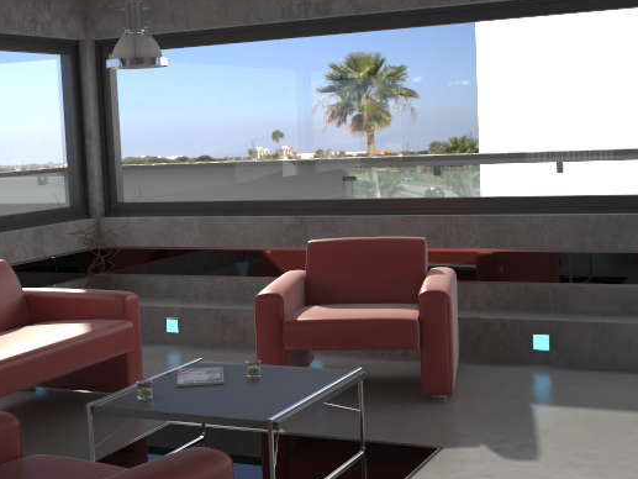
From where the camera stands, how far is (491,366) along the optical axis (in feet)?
24.2

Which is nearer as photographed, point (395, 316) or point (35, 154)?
point (395, 316)

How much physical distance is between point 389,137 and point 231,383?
11.2 ft

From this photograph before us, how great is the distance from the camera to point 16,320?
22.6 ft

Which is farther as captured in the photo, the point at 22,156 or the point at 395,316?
the point at 22,156

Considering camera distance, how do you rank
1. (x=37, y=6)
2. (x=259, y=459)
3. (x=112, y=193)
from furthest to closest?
1. (x=112, y=193)
2. (x=37, y=6)
3. (x=259, y=459)

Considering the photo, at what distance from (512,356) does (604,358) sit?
0.60 m

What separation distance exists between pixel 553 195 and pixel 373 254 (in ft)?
4.78

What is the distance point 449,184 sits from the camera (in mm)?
8097

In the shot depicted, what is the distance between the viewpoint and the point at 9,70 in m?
8.37

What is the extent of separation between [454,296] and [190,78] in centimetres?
325

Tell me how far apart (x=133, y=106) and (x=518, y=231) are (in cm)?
344

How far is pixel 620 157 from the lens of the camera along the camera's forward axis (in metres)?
7.58

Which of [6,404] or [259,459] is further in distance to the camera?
[6,404]

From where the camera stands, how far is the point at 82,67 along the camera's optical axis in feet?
29.8

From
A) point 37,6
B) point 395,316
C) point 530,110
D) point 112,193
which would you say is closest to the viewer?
point 395,316

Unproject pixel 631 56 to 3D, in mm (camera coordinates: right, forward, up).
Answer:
(2107, 7477, 1240)

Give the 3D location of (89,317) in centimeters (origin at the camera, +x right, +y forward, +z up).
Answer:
(-145, 684, -49)

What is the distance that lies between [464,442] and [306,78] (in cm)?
372

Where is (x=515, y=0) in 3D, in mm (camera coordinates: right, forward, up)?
(1366, 7676, 1667)

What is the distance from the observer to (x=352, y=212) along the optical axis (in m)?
8.35

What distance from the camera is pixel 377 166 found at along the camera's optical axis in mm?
8314

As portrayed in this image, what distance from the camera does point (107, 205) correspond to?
30.4ft
